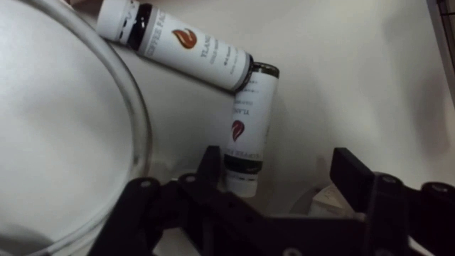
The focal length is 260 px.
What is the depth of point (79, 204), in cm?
13.4
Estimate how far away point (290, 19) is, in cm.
18.2
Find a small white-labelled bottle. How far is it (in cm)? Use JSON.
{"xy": [136, 25], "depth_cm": 12.0}
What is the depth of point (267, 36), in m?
0.175
